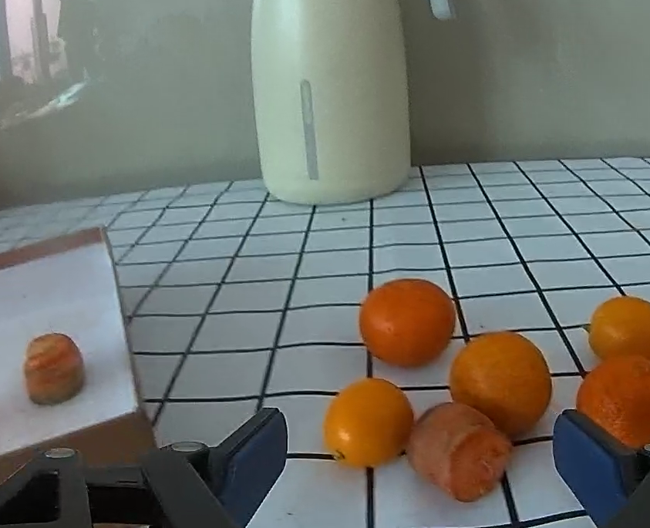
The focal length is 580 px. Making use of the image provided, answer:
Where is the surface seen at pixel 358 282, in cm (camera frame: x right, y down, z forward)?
(1.9, 1.1, 33.8)

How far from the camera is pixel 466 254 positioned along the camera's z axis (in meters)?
0.359

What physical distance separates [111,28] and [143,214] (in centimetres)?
22.6

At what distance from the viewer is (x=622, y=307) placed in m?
0.221

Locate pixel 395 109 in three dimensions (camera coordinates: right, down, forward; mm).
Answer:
(56, -128, 464)

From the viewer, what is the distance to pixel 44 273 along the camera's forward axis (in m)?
0.332

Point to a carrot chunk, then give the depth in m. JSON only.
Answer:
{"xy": [459, 448], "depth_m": 0.167}

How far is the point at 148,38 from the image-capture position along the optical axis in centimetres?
56.3

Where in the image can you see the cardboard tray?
[106, 278]

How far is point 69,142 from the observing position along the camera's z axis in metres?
0.612

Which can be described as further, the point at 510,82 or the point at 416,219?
the point at 510,82

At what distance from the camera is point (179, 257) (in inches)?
15.96

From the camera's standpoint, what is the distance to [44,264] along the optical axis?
332 mm

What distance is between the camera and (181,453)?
0.099 meters

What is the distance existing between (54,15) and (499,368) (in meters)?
0.611

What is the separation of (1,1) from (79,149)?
214 millimetres

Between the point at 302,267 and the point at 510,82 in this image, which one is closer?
the point at 302,267

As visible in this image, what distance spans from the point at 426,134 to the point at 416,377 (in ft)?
1.251
